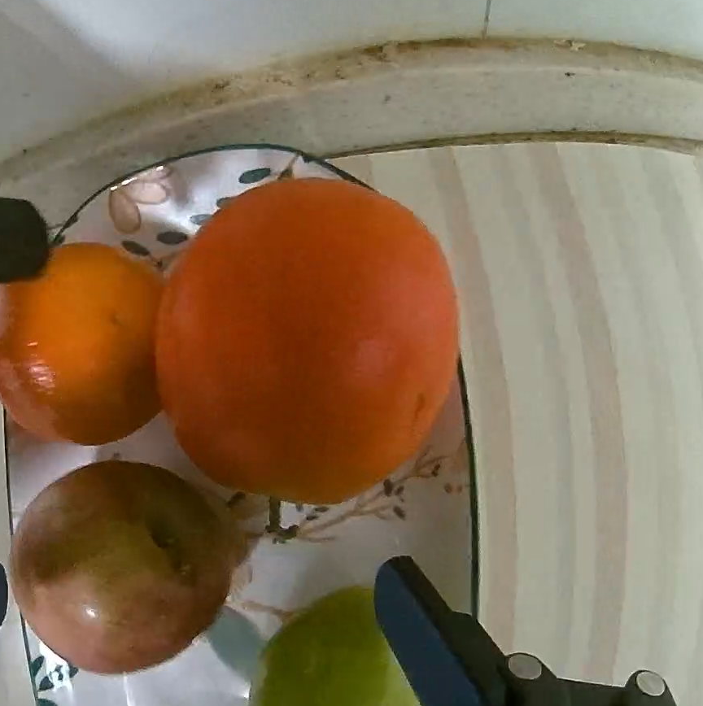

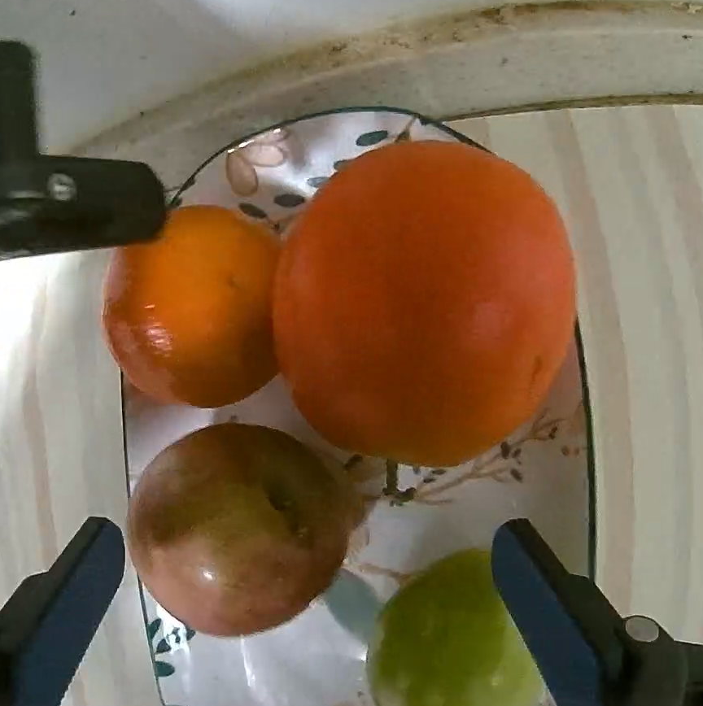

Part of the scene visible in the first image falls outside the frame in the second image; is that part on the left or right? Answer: right
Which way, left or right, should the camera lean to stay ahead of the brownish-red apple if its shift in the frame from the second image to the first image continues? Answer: left
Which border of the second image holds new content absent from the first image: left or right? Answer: left
